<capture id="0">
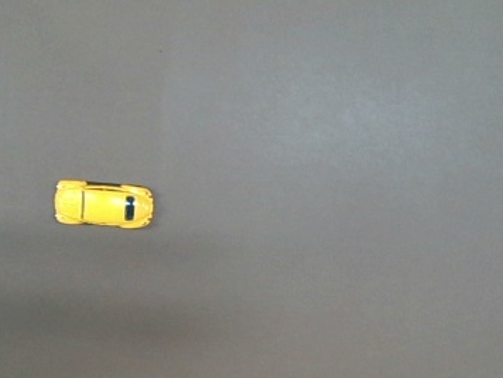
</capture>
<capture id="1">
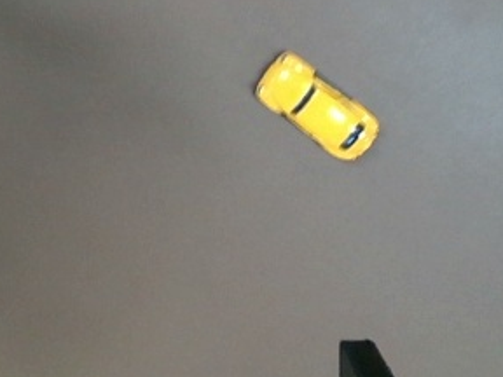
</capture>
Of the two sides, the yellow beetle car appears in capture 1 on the right.
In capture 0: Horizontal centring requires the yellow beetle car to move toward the right.
